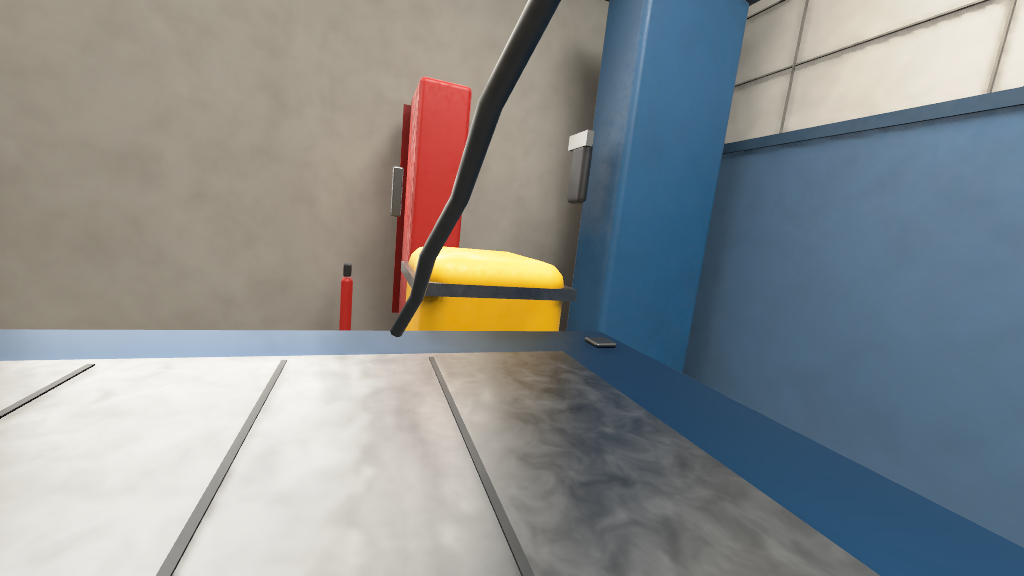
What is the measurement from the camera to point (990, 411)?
4.606ft

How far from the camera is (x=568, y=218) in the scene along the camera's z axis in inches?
115.12

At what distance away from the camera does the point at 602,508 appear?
0.43 meters

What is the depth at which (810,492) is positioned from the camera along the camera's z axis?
1.690 ft

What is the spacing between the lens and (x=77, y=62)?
186.6cm

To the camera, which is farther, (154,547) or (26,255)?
(26,255)

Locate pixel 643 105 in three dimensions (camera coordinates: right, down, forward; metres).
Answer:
(0.693, -0.962, 2.038)

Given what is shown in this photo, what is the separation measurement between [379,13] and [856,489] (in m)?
2.85

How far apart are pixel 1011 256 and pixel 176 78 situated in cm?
370.0

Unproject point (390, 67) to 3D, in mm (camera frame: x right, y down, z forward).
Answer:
(-733, -1330, 2331)

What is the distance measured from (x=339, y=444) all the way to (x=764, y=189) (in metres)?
2.54

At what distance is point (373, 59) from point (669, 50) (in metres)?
1.67

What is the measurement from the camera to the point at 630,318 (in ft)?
7.42

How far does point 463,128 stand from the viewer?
6.569ft

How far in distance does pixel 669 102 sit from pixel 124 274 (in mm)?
3074

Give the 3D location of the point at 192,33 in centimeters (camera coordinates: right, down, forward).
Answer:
(-164.7, -131.2, 199.2)

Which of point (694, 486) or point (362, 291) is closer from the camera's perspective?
point (694, 486)

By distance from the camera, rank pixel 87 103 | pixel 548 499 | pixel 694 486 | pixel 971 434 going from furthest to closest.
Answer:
pixel 87 103 > pixel 971 434 > pixel 694 486 > pixel 548 499

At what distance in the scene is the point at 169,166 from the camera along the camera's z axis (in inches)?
80.93

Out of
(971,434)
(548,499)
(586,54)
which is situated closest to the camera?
(548,499)

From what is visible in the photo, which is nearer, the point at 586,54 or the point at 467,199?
the point at 467,199

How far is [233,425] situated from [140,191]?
230.0 cm

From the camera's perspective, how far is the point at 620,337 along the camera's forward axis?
2260 millimetres
